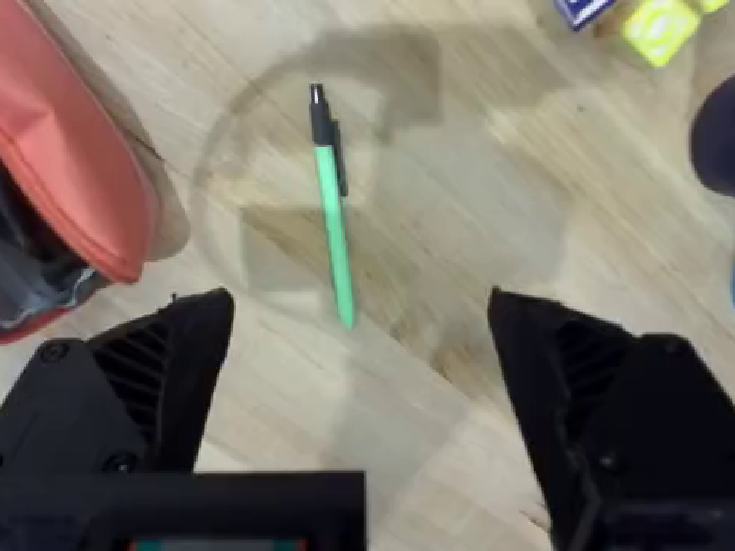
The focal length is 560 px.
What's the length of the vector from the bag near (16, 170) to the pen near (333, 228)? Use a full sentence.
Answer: A straight line from the bag near (16, 170) to the pen near (333, 228) would be 0.159 m long.
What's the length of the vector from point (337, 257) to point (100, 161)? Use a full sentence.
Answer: A straight line from point (337, 257) to point (100, 161) would be 0.137 m long.
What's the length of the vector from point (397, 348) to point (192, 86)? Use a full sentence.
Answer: A straight line from point (397, 348) to point (192, 86) would be 0.199 m long.
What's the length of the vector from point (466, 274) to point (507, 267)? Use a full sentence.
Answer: A straight line from point (466, 274) to point (507, 267) would be 0.026 m long.
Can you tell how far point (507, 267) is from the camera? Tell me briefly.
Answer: Point (507, 267) lies at roughly 0.351 m from the camera.
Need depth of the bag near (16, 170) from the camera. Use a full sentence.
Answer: The bag near (16, 170) appears at a camera distance of 0.236 m.
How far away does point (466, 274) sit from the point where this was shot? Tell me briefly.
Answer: The distance between the lens and point (466, 274) is 0.351 m.
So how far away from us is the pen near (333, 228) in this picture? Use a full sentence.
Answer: The distance from the camera to the pen near (333, 228) is 0.327 m.
